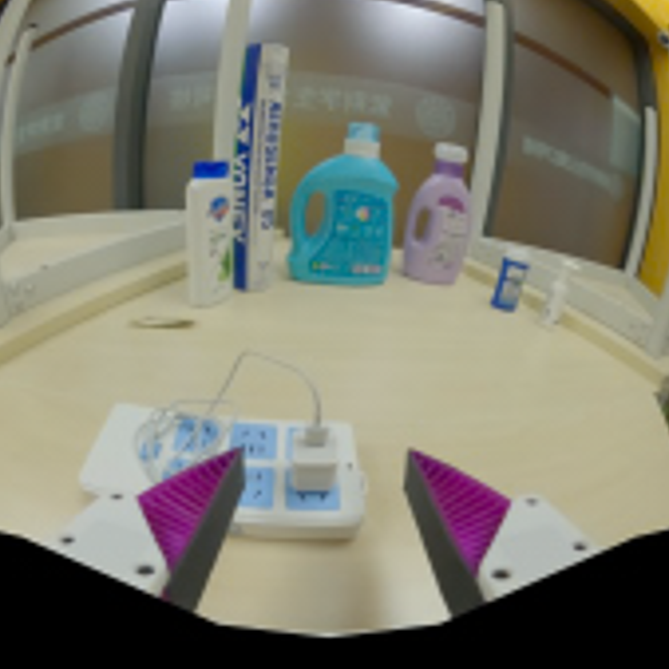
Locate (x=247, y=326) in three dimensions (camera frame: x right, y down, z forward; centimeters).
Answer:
(-11.3, -1.0, 44.2)

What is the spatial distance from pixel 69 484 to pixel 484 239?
0.896 meters

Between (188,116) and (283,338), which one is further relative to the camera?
(188,116)

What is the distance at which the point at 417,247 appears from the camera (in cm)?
63.2

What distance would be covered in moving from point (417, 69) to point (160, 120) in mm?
707

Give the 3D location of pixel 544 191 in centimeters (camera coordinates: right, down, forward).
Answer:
(68.7, -45.7, 90.5)

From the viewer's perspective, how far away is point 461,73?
703 millimetres

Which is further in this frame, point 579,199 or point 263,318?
point 579,199

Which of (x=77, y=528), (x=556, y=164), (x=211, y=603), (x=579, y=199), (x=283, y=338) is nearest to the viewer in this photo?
(x=77, y=528)

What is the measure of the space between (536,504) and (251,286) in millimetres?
502

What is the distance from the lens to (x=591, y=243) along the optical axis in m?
1.006

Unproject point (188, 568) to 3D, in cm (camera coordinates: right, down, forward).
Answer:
(-4.1, 6.6, 7.4)

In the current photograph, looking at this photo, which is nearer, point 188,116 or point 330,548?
point 330,548

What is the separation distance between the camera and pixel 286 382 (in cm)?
35.5

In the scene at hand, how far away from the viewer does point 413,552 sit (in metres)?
0.201

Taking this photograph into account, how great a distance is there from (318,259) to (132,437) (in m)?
0.424

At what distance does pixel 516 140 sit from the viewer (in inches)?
32.08

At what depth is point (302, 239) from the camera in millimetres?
567

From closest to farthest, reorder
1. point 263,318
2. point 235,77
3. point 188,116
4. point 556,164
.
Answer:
point 263,318 → point 235,77 → point 188,116 → point 556,164

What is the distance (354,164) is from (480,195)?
395 millimetres

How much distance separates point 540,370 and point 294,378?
0.337m

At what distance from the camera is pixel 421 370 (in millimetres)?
399

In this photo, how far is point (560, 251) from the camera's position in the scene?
1.019m
